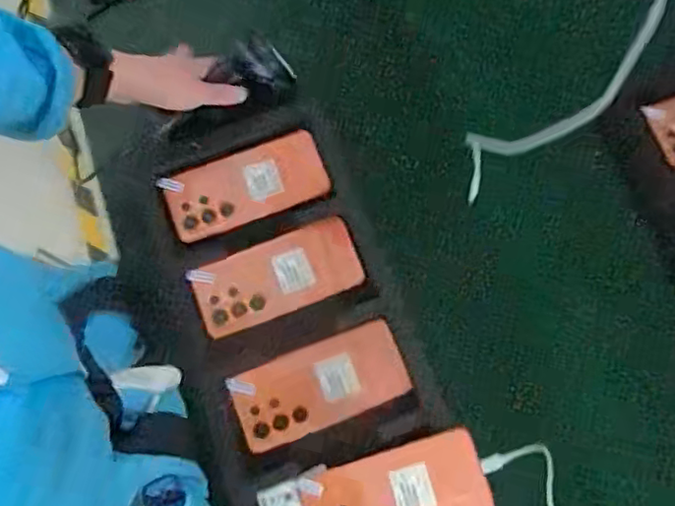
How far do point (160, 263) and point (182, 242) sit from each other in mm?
31

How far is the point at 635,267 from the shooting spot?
0.636m

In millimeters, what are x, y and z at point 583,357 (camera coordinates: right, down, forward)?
(241, 103, 599)

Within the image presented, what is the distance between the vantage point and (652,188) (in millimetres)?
655

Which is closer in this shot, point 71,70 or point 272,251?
point 71,70

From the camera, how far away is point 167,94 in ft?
1.940

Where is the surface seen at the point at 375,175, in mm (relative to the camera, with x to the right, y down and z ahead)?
(41, -84, 663)

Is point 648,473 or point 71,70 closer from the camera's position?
point 71,70

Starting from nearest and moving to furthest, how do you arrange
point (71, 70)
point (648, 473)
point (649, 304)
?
1. point (71, 70)
2. point (648, 473)
3. point (649, 304)

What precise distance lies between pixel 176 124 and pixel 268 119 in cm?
9.8

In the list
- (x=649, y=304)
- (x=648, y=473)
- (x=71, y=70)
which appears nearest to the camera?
(x=71, y=70)

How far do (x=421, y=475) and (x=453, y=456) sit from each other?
0.112 feet

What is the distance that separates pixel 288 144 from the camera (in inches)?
26.18

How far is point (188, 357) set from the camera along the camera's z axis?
23.94 inches

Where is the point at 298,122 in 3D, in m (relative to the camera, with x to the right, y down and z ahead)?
(-0.043, -0.144, 0.676)

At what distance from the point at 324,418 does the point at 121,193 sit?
31.8cm

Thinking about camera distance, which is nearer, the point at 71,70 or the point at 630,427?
the point at 71,70

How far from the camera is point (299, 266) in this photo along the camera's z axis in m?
0.637

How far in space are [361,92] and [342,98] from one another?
2.3 centimetres

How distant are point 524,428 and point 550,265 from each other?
0.169 m

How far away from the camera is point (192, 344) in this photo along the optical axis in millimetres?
614

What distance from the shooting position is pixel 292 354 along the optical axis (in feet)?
1.985

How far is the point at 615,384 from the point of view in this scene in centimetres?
59.3
